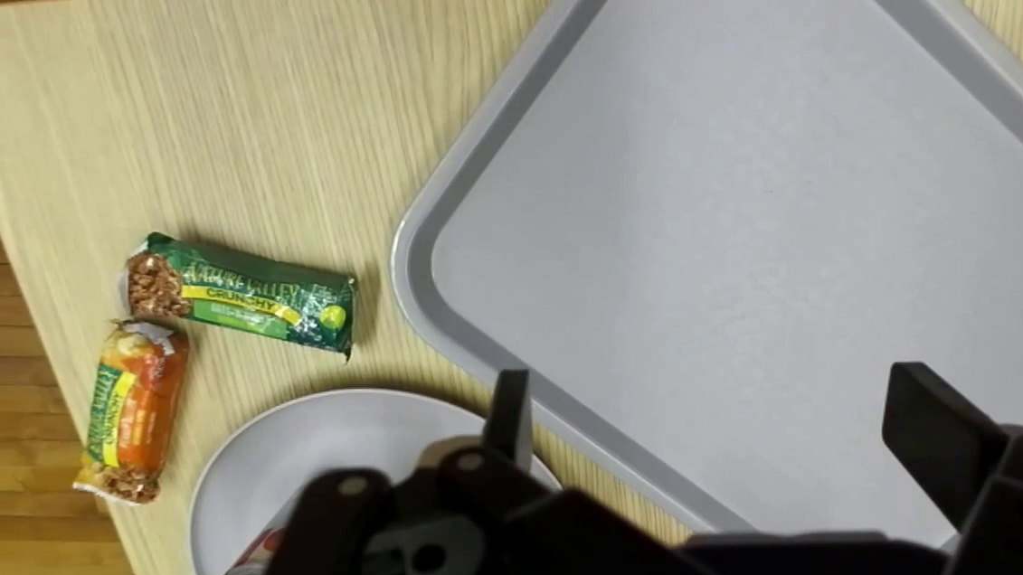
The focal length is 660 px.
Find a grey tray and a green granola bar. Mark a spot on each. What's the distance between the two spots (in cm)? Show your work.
Grey tray: pixel (765, 197), depth ~ 36.2 cm
Green granola bar: pixel (206, 283), depth ~ 36.5 cm
Offset across the image ~ 31.0 cm
Depth offset = 36.5 - 36.2 = 0.3 cm
Distance = sqrt(offset across the image**2 + depth offset**2) = sqrt(31.0**2 + 0.3**2) = 31.0 cm
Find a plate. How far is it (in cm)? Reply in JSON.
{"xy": [344, 428], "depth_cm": 41.6}
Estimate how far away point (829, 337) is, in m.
0.39
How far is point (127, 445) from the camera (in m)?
0.40
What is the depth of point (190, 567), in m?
0.45
